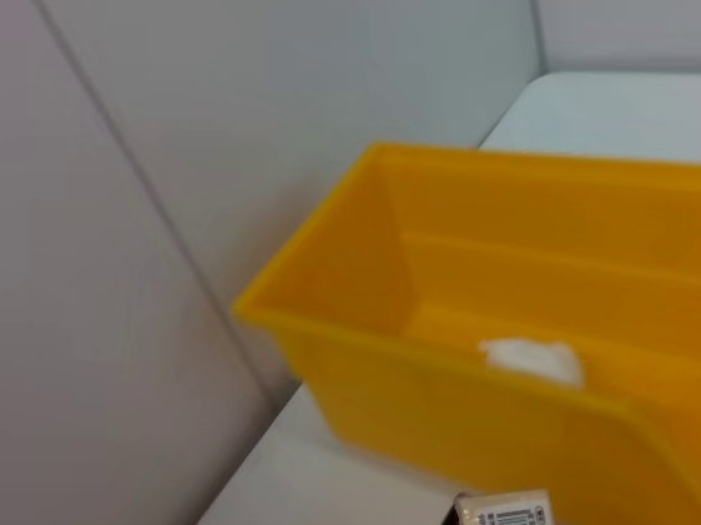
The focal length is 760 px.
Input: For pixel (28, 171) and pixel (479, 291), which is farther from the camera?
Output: Pixel (479, 291).
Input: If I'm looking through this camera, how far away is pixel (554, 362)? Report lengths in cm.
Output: Roughly 37.8cm.
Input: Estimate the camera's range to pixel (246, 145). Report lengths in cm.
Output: Roughly 41.1cm.
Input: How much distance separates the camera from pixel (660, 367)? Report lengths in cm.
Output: Roughly 39.9cm.
